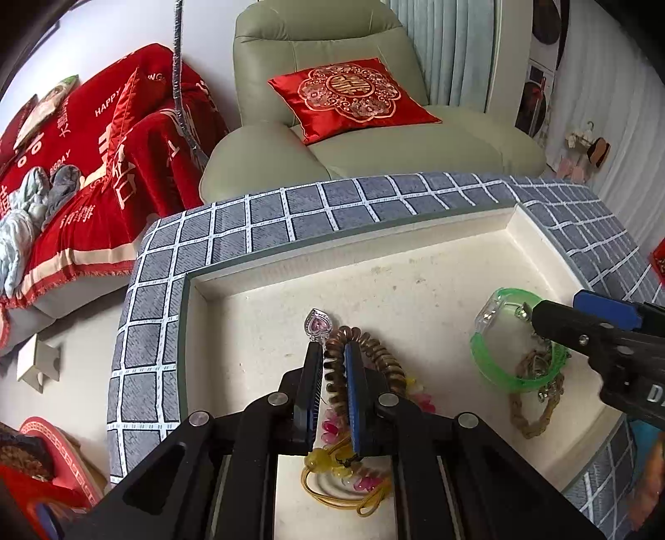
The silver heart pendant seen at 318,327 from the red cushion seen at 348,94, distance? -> roughly 0.709 metres
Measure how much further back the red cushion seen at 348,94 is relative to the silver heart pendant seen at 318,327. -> 0.427 metres, approximately.
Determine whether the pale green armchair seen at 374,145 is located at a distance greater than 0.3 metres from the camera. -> yes
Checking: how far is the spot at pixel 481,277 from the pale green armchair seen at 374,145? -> It comes to 0.472 metres.
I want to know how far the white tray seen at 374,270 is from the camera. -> Looks like 0.188 metres.
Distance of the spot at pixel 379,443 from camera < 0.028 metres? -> no
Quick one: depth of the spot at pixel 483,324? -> That's 0.151 metres.
